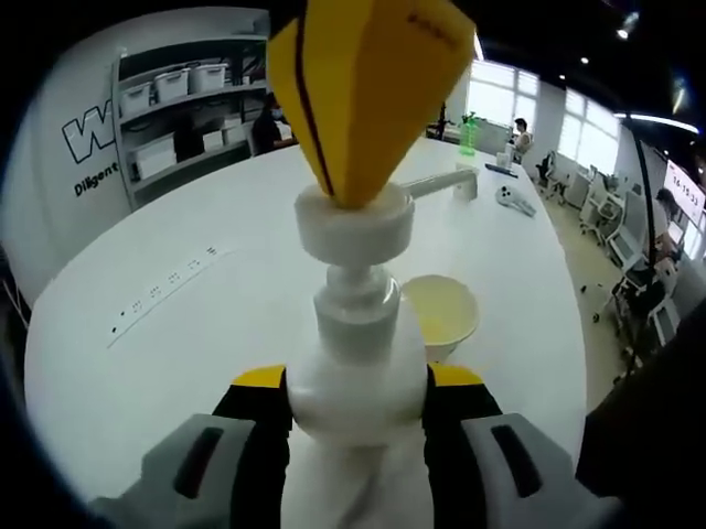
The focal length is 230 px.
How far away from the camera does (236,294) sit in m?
0.294

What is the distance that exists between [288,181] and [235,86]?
81.18 inches

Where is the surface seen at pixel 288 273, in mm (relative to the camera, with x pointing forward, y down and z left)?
(333, 12, 104)

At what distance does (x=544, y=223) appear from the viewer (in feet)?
1.736

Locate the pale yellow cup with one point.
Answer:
(441, 314)

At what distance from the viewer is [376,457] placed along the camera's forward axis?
0.150 meters

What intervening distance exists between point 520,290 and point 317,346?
0.357m

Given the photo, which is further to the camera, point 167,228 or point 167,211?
point 167,211

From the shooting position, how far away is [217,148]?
6.040 feet

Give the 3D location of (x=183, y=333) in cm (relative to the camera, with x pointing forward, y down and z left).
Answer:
(23.3, 8.8, 23.0)

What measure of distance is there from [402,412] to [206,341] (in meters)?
0.254

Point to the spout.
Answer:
(441, 182)

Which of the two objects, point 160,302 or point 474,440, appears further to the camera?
point 160,302

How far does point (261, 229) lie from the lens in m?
0.433

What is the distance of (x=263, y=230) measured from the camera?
428 millimetres

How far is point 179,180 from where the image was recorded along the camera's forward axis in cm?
175.3

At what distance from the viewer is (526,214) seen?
0.556 metres

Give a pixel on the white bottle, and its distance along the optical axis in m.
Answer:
[355, 386], 0.081 m

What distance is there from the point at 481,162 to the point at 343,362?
1.376 meters

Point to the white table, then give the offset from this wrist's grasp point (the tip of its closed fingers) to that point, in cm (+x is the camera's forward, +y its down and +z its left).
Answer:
[166, 331], offset (10.6, 3.9, 26.3)

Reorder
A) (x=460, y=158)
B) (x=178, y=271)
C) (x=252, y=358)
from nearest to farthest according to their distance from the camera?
(x=252, y=358), (x=178, y=271), (x=460, y=158)
